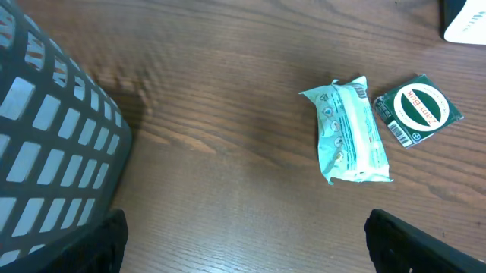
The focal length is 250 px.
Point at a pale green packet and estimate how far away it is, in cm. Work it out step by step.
Position in the image: (353, 161)
Opposite edges: (332, 82), (358, 181)
Size in pixels = √((358 - 332)² + (181 - 82)²) = 102 px
True size ≈ 11.0 cm
Depth = focal length · true size / size in pixels = 250 · 11.0 / 102 = 27.0 cm
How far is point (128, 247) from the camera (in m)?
0.28
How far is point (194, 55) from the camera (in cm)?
34.3
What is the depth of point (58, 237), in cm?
20.3
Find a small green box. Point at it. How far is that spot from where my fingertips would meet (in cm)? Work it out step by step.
Where the fingertips would meet: pixel (242, 224), depth ≈ 9.5 cm
Small green box: pixel (415, 110), depth ≈ 26.6 cm
Forward = object depth - fingertip depth = 26.6 - 9.5 = 17.1 cm
Right of the fingertips ≈ 18.6 cm
Down from the fingertips ≈ -6.3 cm
Total distance = √(forward² + right² + down²) = √(17.1² + 18.6² + (-6.3)²) = 26.0 cm
